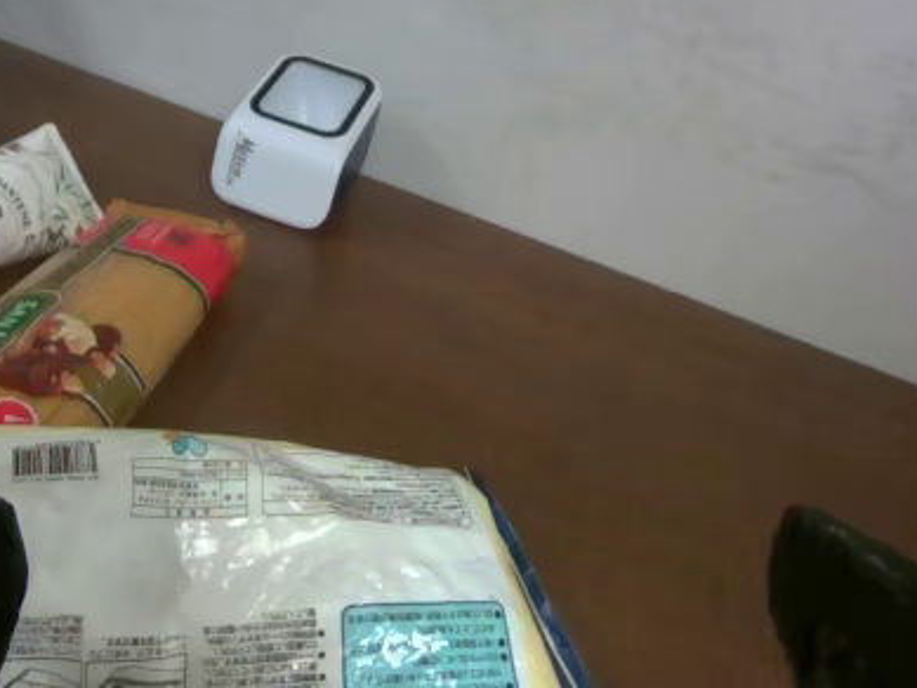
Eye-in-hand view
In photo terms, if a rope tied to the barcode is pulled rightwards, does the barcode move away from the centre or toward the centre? Toward the centre
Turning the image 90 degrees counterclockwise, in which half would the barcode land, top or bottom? Bottom
